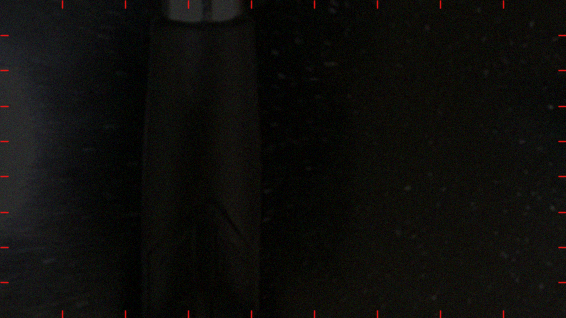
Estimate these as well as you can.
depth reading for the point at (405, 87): 9.5 cm.
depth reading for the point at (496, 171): 10.1 cm.
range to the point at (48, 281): 9.4 cm.
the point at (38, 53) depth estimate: 8.4 cm.
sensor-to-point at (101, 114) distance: 8.8 cm.
